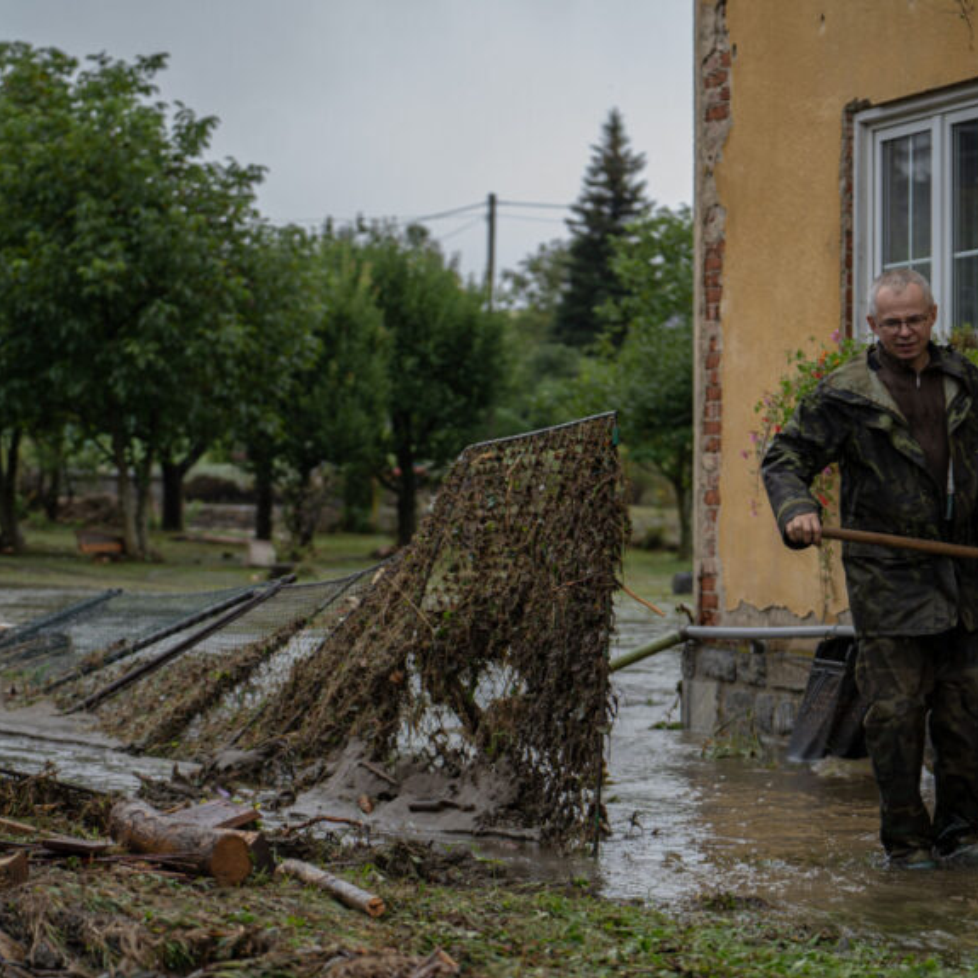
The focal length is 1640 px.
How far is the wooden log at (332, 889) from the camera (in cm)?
509.0
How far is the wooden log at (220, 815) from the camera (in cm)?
560.2
